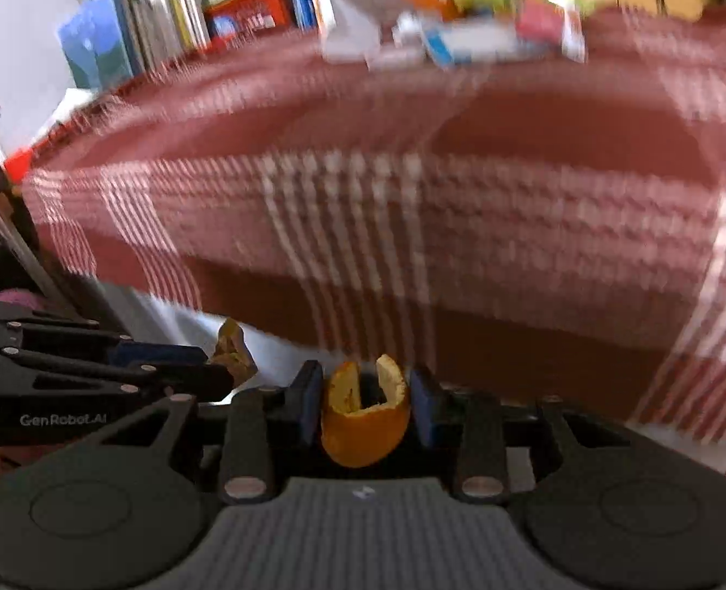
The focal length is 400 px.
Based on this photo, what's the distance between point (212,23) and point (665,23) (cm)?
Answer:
~90.1cm
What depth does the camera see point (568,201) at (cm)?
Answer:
Looks like 13.1cm.
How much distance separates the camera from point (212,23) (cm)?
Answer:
74.2cm, roughly.
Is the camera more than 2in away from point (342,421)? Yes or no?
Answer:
Yes.
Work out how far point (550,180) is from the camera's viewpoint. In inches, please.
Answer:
I'd estimate 5.2in.
